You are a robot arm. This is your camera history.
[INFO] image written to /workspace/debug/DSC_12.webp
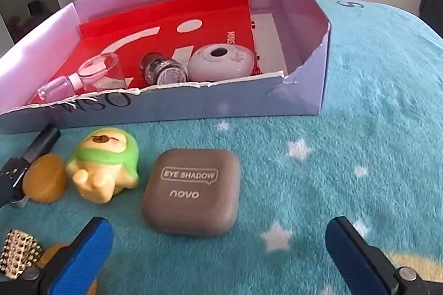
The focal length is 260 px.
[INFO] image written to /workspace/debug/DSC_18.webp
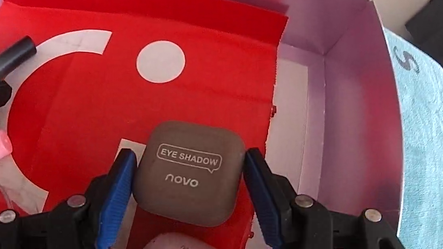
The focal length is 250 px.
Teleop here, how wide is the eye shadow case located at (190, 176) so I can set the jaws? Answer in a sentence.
I'd estimate 47 mm.
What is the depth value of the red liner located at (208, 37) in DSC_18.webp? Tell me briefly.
168 mm or so.
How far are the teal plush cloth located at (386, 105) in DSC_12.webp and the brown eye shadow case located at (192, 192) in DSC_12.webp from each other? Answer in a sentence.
My estimate is 158 mm.
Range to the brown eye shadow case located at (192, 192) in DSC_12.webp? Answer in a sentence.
That's 124 mm.
